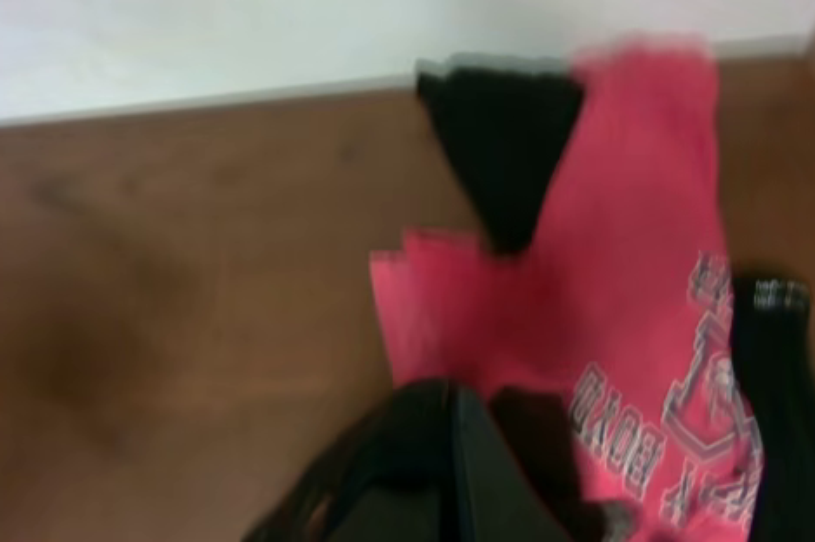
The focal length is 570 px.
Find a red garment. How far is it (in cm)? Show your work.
Position in the image: (589, 318)
Endpoints: (383, 327), (728, 287)
Apparent size = sqrt((728 - 383)**2 + (327 - 287)**2) = 347 px
Real size ~ 32.0 cm
Depth = focal length * real size / apparent size = 570 * 32.0 / 347 = 52.6 cm
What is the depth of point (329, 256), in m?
0.568
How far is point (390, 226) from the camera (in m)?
0.580
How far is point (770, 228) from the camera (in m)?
0.565
